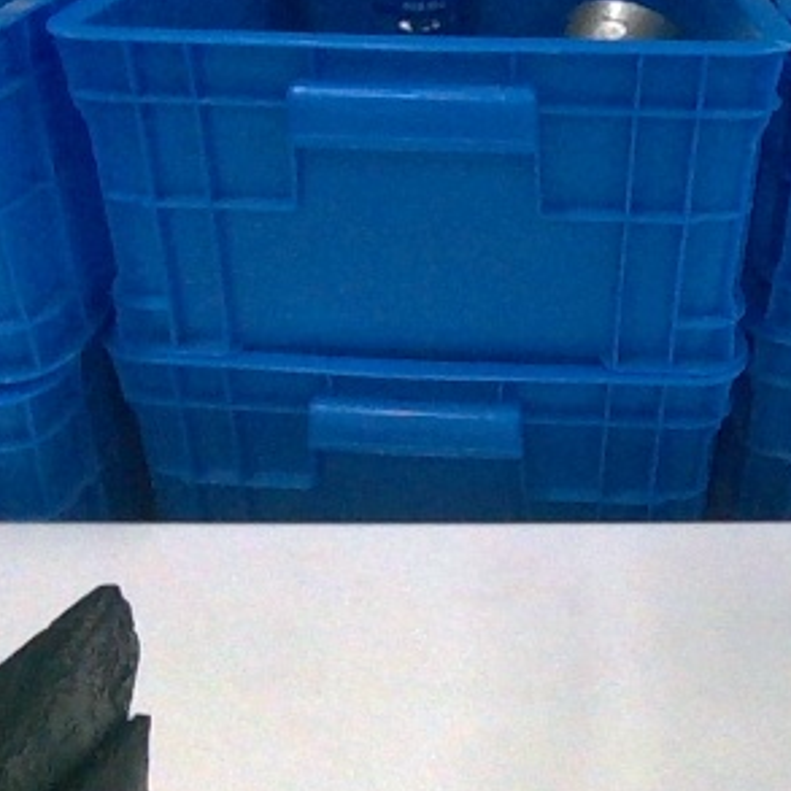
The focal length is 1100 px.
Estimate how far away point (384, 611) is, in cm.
45.4
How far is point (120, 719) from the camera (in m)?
0.096
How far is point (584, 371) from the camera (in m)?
0.520
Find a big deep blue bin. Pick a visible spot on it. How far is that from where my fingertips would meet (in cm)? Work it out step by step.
Where the fingertips would meet: at (588, 602), depth ≈ 10.0 cm
Big deep blue bin: at (508, 190), depth ≈ 47.4 cm
Forward = object depth − fingertip depth = 47.4 − 10.0 = 37.4 cm
Right of the fingertips ≈ -0.2 cm
Down from the fingertips ≈ -9.4 cm
Distance = √(forward² + right² + down²) = √(37.4² + (-0.2)² + (-9.4)²) = 38.6 cm
